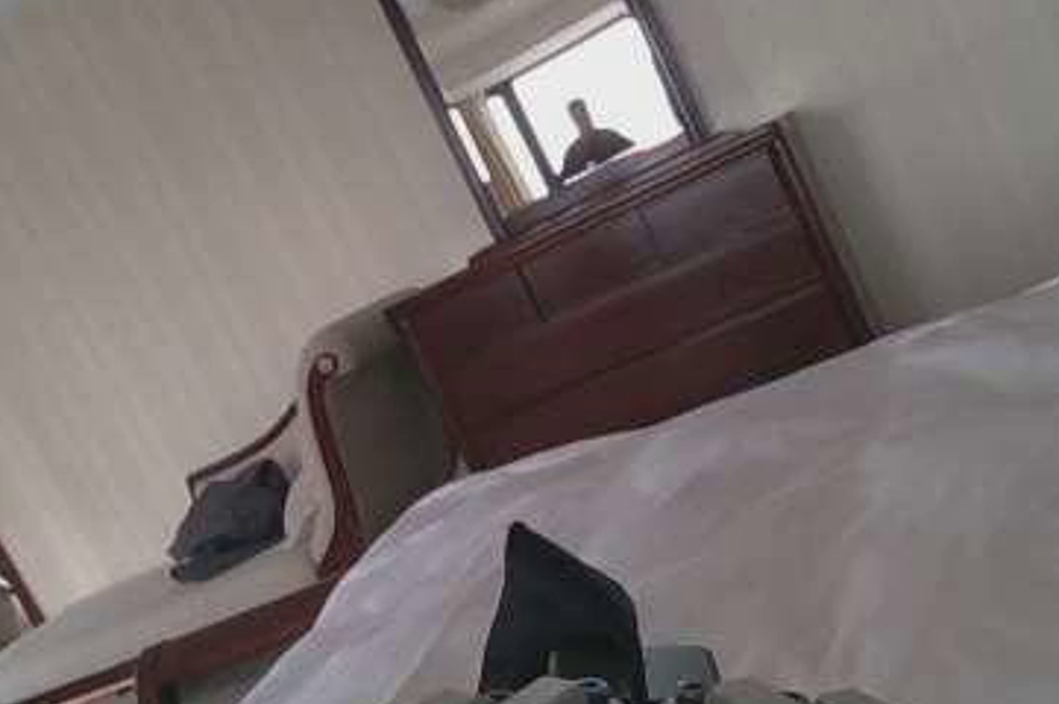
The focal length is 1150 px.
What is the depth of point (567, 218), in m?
2.959
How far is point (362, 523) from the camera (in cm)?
303.7
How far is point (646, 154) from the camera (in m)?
3.272
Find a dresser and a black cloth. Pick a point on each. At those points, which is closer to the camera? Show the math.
Dresser: pixel (684, 283), depth ≈ 291.9 cm
Black cloth: pixel (236, 523), depth ≈ 331.8 cm
Compare the depths: 291.9 < 331.8
Answer: dresser
